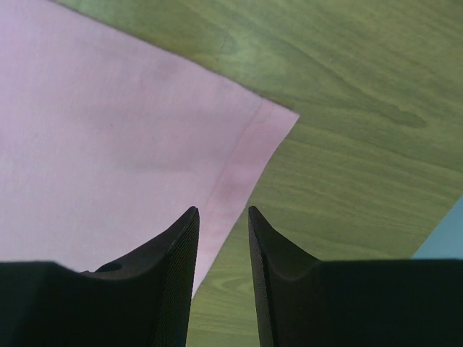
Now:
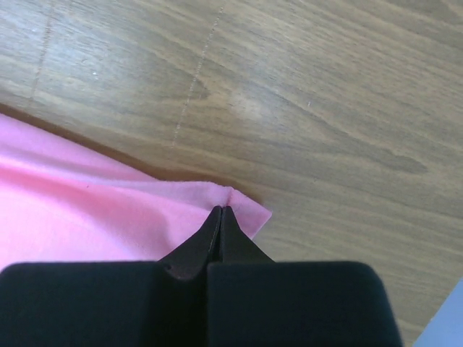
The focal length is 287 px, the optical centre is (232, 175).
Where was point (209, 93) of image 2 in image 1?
[239, 48]
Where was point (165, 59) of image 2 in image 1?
[199, 13]
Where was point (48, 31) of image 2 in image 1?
out of view
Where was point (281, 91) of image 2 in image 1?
[305, 48]
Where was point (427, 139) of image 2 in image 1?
[430, 96]
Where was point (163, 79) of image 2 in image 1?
[196, 33]
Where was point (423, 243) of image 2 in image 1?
[415, 189]
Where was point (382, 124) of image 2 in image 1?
[392, 82]
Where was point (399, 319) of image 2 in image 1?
[388, 255]
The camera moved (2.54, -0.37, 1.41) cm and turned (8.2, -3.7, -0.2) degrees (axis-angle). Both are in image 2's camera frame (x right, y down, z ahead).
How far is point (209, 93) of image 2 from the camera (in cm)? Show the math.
In image 1: (239, 48)
Lens distortion: small
Corrected for the turn = (239, 48) rotated by (-8.2, 3.7, 0.2) degrees = (257, 94)
Disparity in x = 257 − 209 = 48 px
Pixels from centre = 257 − 232 = 25 px
Depth = (focal length × move right − pixels from centre × move ahead) ÷ disparity = (287 × 2.54 − 25 × 1.41) ÷ 48 = (728.98 − 35.25) ÷ 48 = 693.73 ÷ 48 = 14.5 cm
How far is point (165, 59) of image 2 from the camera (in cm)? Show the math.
In image 1: (199, 13)
Lens distortion: small
Corrected for the turn = (199, 13) rotated by (-8.2, 3.7, 0.2) degrees = (220, 64)
Disparity in x = 220 − 165 = 55 px
Pixels from centre = 220 − 232 = -12 px
Depth = (focal length × move right − pixels from centre × move ahead) ÷ disparity = (287 × 2.54 − (-12) × 1.41) ÷ 55 = (728.98 − (-16.92)) ÷ 55 = 745.9 ÷ 55 = 13.6 cm
